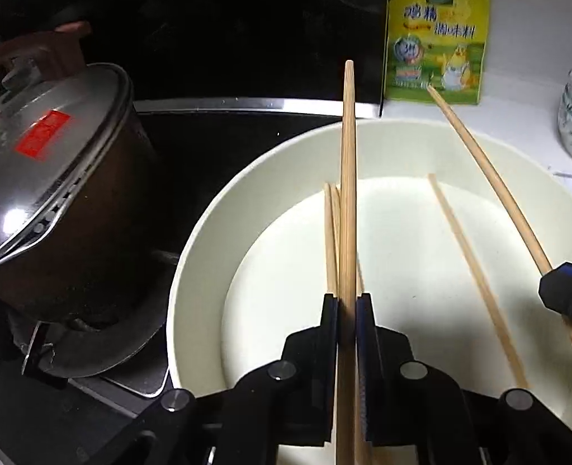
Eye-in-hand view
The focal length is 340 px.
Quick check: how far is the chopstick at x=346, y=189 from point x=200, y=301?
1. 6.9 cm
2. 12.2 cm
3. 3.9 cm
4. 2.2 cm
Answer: 2
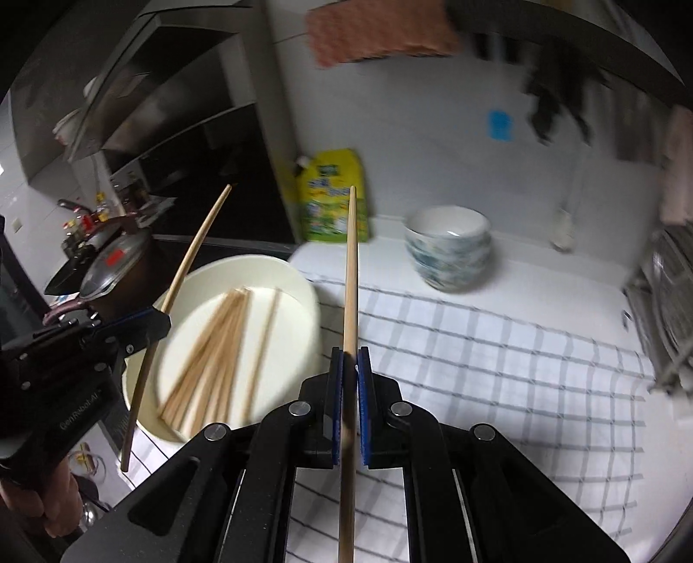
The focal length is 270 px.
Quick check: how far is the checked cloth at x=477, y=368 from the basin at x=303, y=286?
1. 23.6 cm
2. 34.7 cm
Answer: 1
